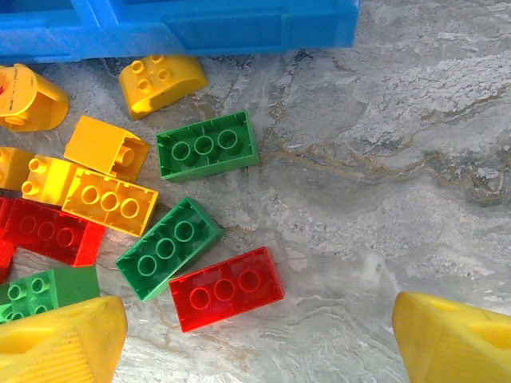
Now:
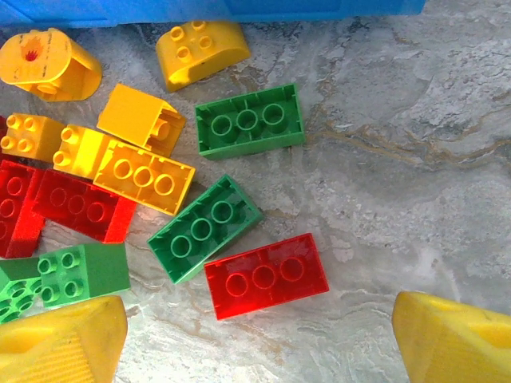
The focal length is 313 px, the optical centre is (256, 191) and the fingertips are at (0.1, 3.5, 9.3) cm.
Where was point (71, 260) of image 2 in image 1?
[41, 285]
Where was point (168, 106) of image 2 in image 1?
[131, 134]
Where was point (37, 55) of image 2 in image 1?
[3, 90]
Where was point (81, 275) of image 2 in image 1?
[51, 298]
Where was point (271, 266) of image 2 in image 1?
[231, 279]
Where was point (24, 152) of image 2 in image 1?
out of view
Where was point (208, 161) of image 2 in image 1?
[172, 184]
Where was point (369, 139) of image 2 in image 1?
[317, 157]
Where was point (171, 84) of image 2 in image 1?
[134, 113]
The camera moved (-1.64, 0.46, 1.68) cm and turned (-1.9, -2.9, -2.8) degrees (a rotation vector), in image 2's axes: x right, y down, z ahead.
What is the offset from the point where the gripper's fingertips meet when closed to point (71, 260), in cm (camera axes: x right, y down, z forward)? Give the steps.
In image 1: (41, 285)
Lens distortion: small
With the camera's turn undone = (41, 285) rotated by (1.9, 2.9, 2.8) degrees = (61, 261)
Shift in x = 61 - 71 = -10 px
Pixels from centre = 61 - 256 = -195 px
Depth = (focal length * move right - pixels from centre * move ahead) / shift = (313 * (-1.64) - (-195) * 1.68) / (-10) = (-513.32 - (-327.6)) / (-10) = -185.72 / (-10) = 18.6 cm
Right of the camera ≈ -11.2 cm
Down from the camera ≈ 4.1 cm
From the fingertips = (right, down, depth) - fingertips = (-11.2, 4.1, 18.6) - (0.1, 3.5, 9.3) = (-11.3, 0.6, 9.3) cm
Between the fingers? no
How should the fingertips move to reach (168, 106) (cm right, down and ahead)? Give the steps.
In image 1: (131, 134)
Lens distortion: small
With the camera's turn undone = (131, 134) rotated by (1.9, 2.9, 2.8) degrees = (151, 119)
Shift in x = 151 - 168 = -17 px
Pixels from centre = 151 - 256 = -105 px
Depth = (focal length * move right - pixels from centre * move ahead) / shift = (313 * (-1.64) - (-105) * 1.68) / (-17) = (-513.32 - (-176.4)) / (-17) = -336.92 / (-17) = 19.8 cm
Right of the camera = (x - centre x) * depth / focal length = (168 - 256) * 19.8 / 313 = -5.6 cm
Down from the camera = (y - centre y) * depth / focal length = (106 - 191) * 19.8 / 313 = -5.4 cm
From the fingertips = (right, down, depth) - fingertips = (-5.6, -5.4, 19.8) - (0.1, 3.5, 9.3) = (-5.7, -8.9, 10.5) cm
Between the fingers? no
